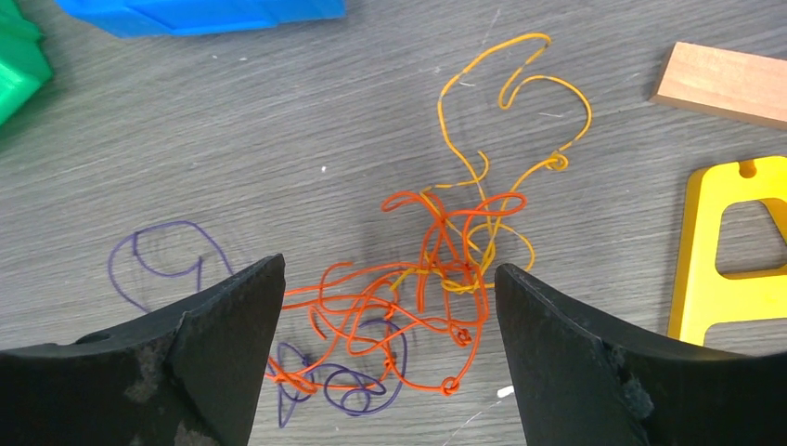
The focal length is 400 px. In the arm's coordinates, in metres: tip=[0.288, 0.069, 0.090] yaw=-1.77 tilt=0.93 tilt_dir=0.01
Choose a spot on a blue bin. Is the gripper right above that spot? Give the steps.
Blue bin: at (126, 18)
Where the gripper would land: (428, 257)
Gap right in the image ≈ -0.159 m
Gap up in the image ≈ 0.132 m
Image right, in the arm's axes = (cos(yaw), sin(yaw)) = (cos(-1.77), sin(-1.77)) = (-0.198, -0.980)
Image up, in the arm's axes = (-sin(yaw), cos(yaw)) = (0.980, -0.198)
Move = gap right · image right + gap up · image up = -0.159 · (-0.198, -0.980) + 0.132 · (0.980, -0.198) = (0.161, 0.130) m
Target = tip + move = (0.288, 0.069) + (0.161, 0.130) = (0.449, 0.199) m
Distance to move = √(0.161² + 0.130²) = 0.207 m
Lined up (within 0.02 m)? 0.207 ≥ 0.02, so no
